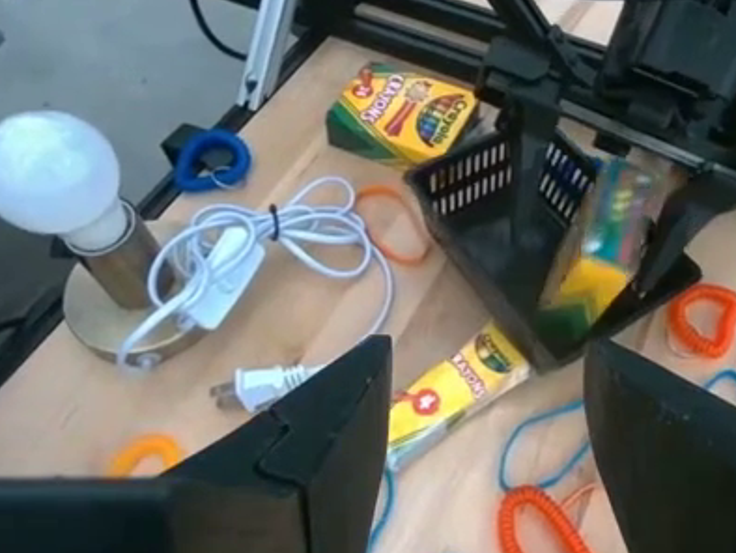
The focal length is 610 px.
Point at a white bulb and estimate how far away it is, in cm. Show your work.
Position in the image: (45, 169)
Edges: (35, 232), (78, 120)
Span in pixels = sqrt((78 - 35)^2 + (232 - 120)^2) = 120 px
Real span: about 5.6 cm
Distance = focal length * real span / span in pixels = 610 * 5.6 / 120 = 28.5 cm
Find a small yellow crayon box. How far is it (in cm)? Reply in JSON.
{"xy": [456, 382], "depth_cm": 33.8}
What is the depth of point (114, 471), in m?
0.329
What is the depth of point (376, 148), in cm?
44.4
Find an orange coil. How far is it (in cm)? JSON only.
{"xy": [540, 524], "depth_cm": 31.9}
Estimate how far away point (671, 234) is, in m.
0.325
